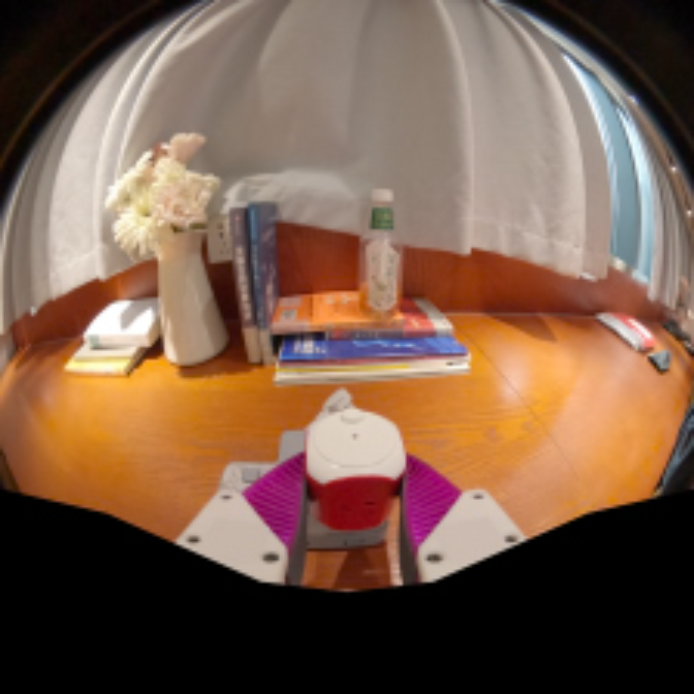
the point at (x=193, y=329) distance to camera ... 39 cm
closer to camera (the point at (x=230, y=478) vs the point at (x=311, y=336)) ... The point at (x=230, y=478)
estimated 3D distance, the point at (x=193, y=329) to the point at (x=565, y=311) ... 96 cm
